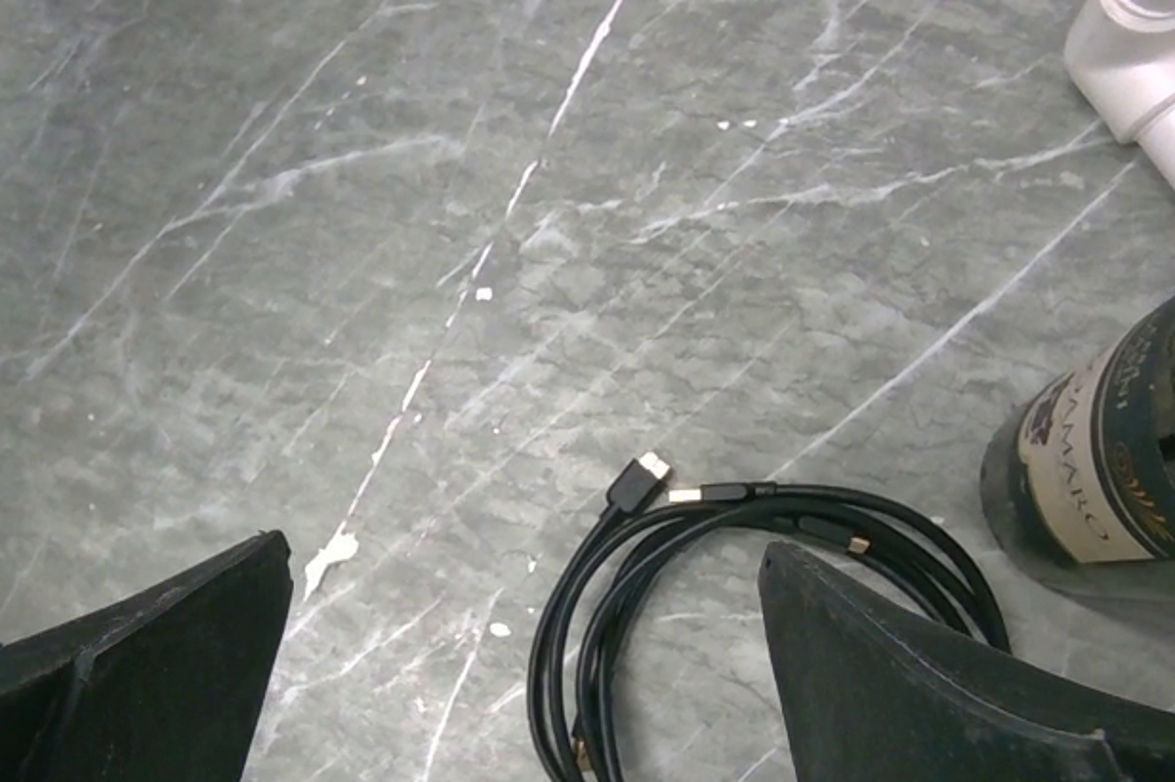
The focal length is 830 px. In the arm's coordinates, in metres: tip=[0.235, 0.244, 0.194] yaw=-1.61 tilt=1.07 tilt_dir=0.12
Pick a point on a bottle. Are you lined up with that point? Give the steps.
Bottle: at (1164, 472)
Spot straight below the gripper: (673, 580)
Error right in the picture ≈ 0.116 m
Error up in the picture ≈ 0.017 m
Picture right, in the arm's axes = (cos(yaw), sin(yaw)) = (cos(-1.61), sin(-1.61)) = (-0.039, -0.999)
Picture up, in the arm's axes = (-sin(yaw), cos(yaw)) = (0.999, -0.039)
Move = error right · picture right + error up · picture up = 0.116 · (-0.039, -0.999) + 0.017 · (0.999, -0.039) = (0.012, -0.117) m
New position = tip + move = (0.235, 0.244) + (0.012, -0.117) = (0.247, 0.127) m
Distance to move = √(0.012² + (-0.117)²) = 0.118 m
Lined up (within 0.02 m)? 0.118 ≥ 0.02, so no
